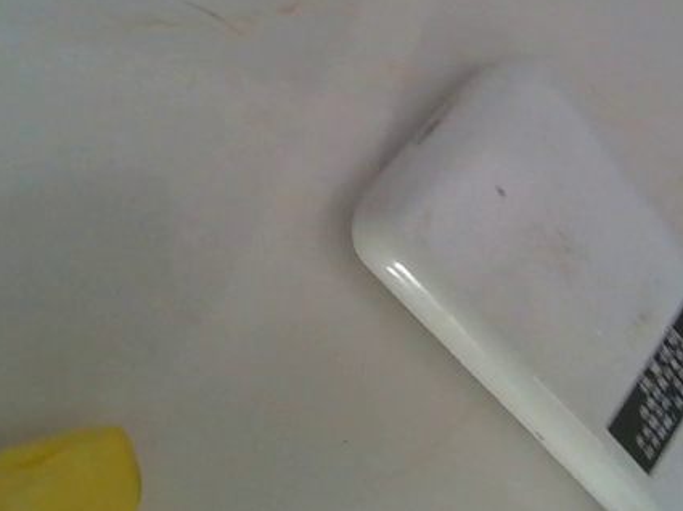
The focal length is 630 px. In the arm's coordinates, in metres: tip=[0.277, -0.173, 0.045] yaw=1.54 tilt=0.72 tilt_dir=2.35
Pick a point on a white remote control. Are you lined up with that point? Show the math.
White remote control: pixel (542, 270)
Where the gripper would land if lowered vertically: (361, 414)
Error right in the image ≈ 0.028 m
Error up in the image ≈ 0.027 m
Image right, in the arm's axes = (cos(yaw), sin(yaw)) = (cos(1.54), sin(1.54)) = (0.031, 1.000)
Image up, in the arm's axes = (-sin(yaw), cos(yaw)) = (-1.000, 0.031)
Move = error right × image right + error up × image up = 0.028 × (0.031, 1.000) + 0.027 × (-1.000, 0.031) = (-0.026, 0.029) m
New position = tip + move = (0.277, -0.173) + (-0.026, 0.029) = (0.251, -0.144) m
Length of the move = √((-0.026)² + 0.029²) = 0.039 m
Lined up (within 0.02 m)? 0.039 ≥ 0.02, so no
